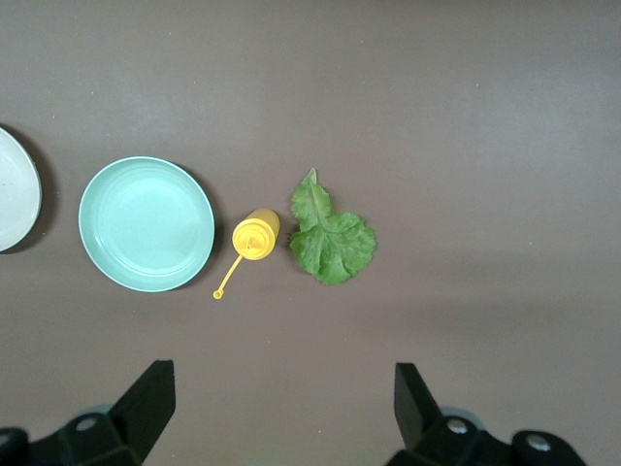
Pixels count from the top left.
Check whether the end effector's approach axis comes within 26 mm of the leaf.
1. Yes
2. No
2. No
State whether the yellow bottle appears left or right of the gripper.
1. right
2. left
2. left
How far to go forward till I'm level with the leaf?
1. 121 mm
2. 704 mm
3. 218 mm
4. 392 mm
4. 392 mm
